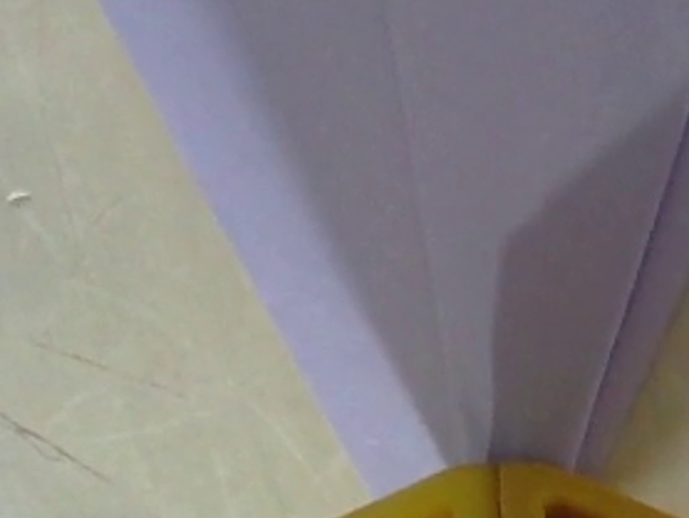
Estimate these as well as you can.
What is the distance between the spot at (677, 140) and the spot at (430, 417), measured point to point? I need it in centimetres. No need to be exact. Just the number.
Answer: 4
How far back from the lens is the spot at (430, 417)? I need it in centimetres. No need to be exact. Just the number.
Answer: 10
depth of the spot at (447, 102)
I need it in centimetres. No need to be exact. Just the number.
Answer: 8
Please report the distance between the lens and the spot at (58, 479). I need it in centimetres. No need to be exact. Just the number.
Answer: 14
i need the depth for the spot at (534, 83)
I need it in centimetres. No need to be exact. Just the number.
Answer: 7
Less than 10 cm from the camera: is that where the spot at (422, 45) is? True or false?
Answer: True
